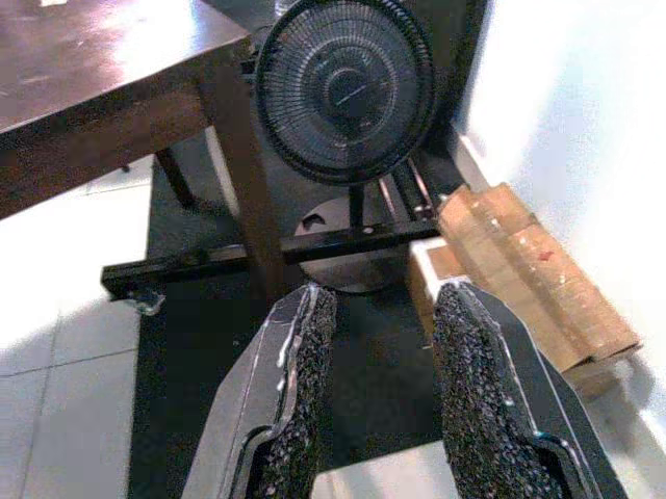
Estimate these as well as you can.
farther from camera (point x=507, y=400 vs point x=45, y=383):
point x=45, y=383
depth to point x=161, y=89:
14.3 inches
3D dist point x=45, y=383 to point x=564, y=89:
48.2 inches
point x=339, y=57 vs point x=538, y=92 farther:
point x=538, y=92
point x=564, y=89 distance to camera:
32.0 inches
distance between point x=74, y=289 and point x=538, y=92:
46.2 inches
distance from camera to point x=74, y=289:
42.0 inches
